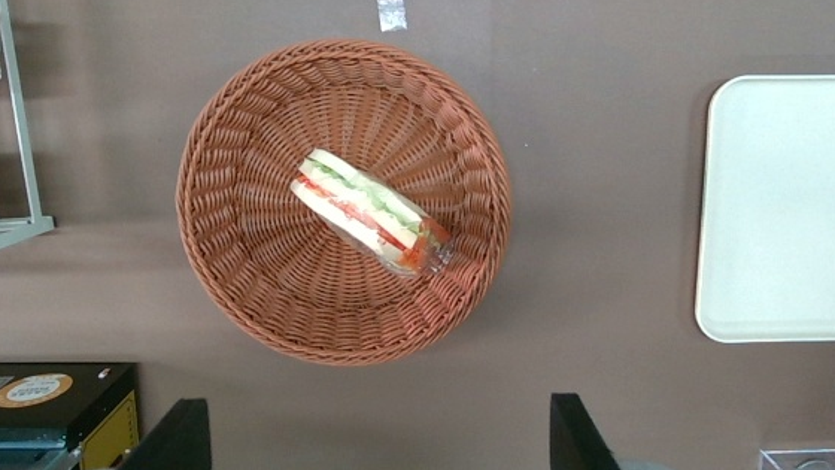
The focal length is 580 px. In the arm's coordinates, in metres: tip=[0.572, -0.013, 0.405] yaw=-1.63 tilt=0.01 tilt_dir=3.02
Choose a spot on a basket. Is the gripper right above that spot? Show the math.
Basket: pixel (306, 294)
Going straight down, the gripper lands at: (403, 176)
Offset right in the image: about -0.098 m
Offset up in the image: about -0.117 m
Image right, in the arm's axes = (cos(yaw), sin(yaw)) = (cos(-1.63), sin(-1.63)) = (-0.059, -0.998)
Image up, in the arm's axes = (-sin(yaw), cos(yaw)) = (0.998, -0.059)
Move = offset right * image right + offset up * image up = -0.098 * (-0.059, -0.998) + (-0.117) * (0.998, -0.059) = (-0.111, 0.105) m
Target = tip + move = (0.572, -0.013) + (-0.111, 0.105) = (0.461, 0.092) m
Length of the move = sqrt((-0.111)^2 + 0.105^2) = 0.153 m
Lined up (within 0.02 m)? 0.153 >= 0.02, so no
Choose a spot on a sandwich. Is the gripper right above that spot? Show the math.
Sandwich: pixel (360, 206)
Going straight down, the gripper lands at: (403, 176)
Offset right in the image: about -0.035 m
Offset up in the image: about -0.014 m
Image right, in the arm's axes = (cos(yaw), sin(yaw)) = (cos(-1.63), sin(-1.63)) = (-0.059, -0.998)
Image up, in the arm's axes = (-sin(yaw), cos(yaw)) = (0.998, -0.059)
Move = offset right * image right + offset up * image up = -0.035 * (-0.059, -0.998) + (-0.014) * (0.998, -0.059) = (-0.012, 0.036) m
Target = tip + move = (0.572, -0.013) + (-0.012, 0.036) = (0.560, 0.023) m
Length of the move = sqrt((-0.012)^2 + 0.036^2) = 0.038 m
Lined up (within 0.02 m)? 0.038 >= 0.02, so no
